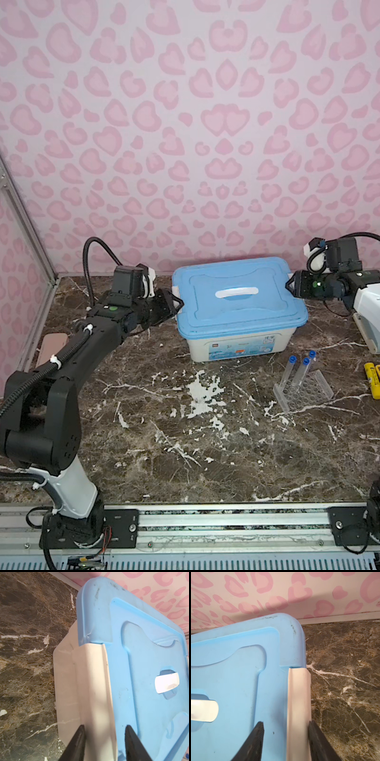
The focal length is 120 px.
Question: How far in the gripper's pointing direction does the white latch at <94, 679> lie beyond the fingertips?
Answer: about 0.8 in

Question: How much do I need to move up or down, in my own frame, to center the gripper on the white latch at <94, 679>?
Answer: up by 1.4 in

Question: How far do the fingertips need to slide left or right to match up with the white latch at <94, 679>?
Answer: left by 0.3 in

